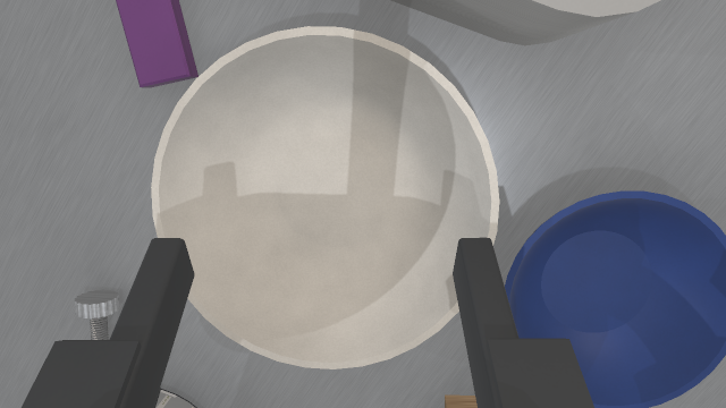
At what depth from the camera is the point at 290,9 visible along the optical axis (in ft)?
0.752

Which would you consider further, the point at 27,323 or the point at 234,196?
the point at 27,323

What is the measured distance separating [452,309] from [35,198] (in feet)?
0.674

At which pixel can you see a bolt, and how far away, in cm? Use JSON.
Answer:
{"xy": [98, 311], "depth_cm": 24.5}

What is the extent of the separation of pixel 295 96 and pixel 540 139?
11.0cm

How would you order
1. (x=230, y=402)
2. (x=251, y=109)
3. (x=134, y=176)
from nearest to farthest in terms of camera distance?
(x=251, y=109) < (x=134, y=176) < (x=230, y=402)

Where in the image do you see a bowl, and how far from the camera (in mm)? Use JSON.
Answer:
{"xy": [323, 195], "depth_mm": 241}

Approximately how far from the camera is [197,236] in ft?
0.730

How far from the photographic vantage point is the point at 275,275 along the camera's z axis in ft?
0.787

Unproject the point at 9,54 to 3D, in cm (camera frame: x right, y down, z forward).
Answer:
(-16.3, -6.9, 24.1)

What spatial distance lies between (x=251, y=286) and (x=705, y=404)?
22.5cm

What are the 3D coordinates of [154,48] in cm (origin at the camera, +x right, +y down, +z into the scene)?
(-8.9, -6.7, 22.4)

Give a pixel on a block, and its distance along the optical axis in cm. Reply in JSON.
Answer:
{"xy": [157, 41], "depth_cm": 22.4}

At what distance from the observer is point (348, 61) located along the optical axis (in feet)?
0.677

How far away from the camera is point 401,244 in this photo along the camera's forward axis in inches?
9.43

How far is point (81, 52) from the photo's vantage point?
0.239m

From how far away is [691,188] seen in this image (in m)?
0.233

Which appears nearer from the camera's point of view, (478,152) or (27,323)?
(478,152)

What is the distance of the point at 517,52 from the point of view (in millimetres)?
227

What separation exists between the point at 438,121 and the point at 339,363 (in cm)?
10.6
